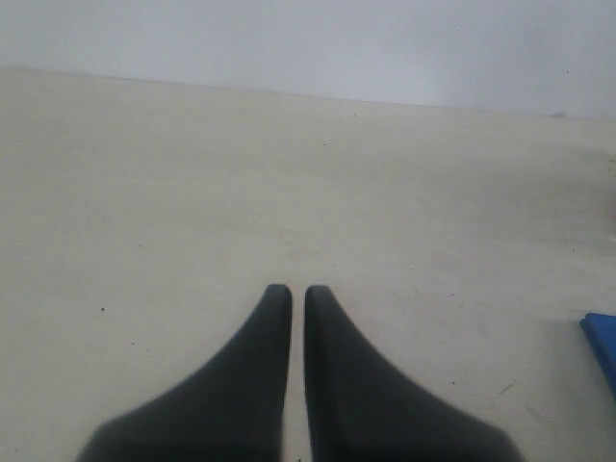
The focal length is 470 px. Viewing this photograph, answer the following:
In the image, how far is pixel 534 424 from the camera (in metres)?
0.282

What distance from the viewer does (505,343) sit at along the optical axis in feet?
1.084

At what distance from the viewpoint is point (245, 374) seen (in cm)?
7.3

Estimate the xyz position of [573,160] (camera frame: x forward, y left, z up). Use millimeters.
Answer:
(565, -315, 58)

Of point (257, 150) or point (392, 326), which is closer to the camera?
point (392, 326)

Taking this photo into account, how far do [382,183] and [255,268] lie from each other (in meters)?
0.182

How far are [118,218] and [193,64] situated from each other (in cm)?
29.7

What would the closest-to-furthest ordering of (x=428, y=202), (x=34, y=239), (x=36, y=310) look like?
1. (x=36, y=310)
2. (x=34, y=239)
3. (x=428, y=202)

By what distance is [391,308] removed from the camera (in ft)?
1.138

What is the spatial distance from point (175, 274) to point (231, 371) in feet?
0.967

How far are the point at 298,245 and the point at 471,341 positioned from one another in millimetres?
149

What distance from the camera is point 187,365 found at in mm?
294

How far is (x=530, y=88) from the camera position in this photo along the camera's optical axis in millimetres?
633

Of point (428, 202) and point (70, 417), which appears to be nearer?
point (70, 417)

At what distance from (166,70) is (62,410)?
0.473 m

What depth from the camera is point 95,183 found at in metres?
0.441

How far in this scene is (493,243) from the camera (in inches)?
16.60

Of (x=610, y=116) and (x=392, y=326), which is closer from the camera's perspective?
(x=392, y=326)

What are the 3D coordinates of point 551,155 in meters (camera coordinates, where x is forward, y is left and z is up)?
(0.571, -0.292, 0.065)

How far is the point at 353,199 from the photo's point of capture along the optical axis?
457 mm

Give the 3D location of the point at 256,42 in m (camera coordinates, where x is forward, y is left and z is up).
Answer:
(0.604, 0.063, 0.212)

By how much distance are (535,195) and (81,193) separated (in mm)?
443

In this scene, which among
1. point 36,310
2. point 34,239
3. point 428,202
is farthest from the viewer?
point 428,202
